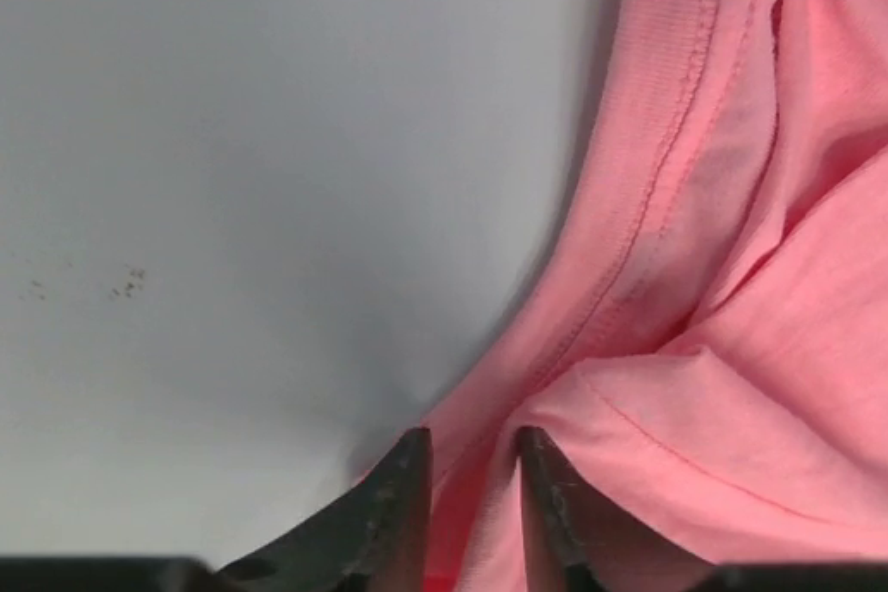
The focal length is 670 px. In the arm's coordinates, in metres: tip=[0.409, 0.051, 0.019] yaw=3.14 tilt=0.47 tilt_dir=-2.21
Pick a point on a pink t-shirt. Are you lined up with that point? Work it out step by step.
Pink t-shirt: pixel (768, 338)
Spot straight below the gripper: (468, 429)
Error right in the picture ≈ 0.069 m
Error up in the picture ≈ 0.016 m
Picture right, in the arm's axes = (cos(yaw), sin(yaw)) = (cos(3.14), sin(3.14)) = (-1.000, 0.002)
Picture up, in the arm's axes = (-sin(yaw), cos(yaw)) = (-0.002, -1.000)
Move = error right * picture right + error up * picture up = 0.069 * (-1.000, 0.002) + 0.016 * (-0.002, -1.000) = (-0.069, -0.016) m
Target = tip + move = (0.409, 0.051) + (-0.069, -0.016) = (0.340, 0.035) m
Length of the move = sqrt((-0.069)^2 + (-0.016)^2) = 0.071 m
Lined up (within 0.02 m)? 0.071 >= 0.02, so no
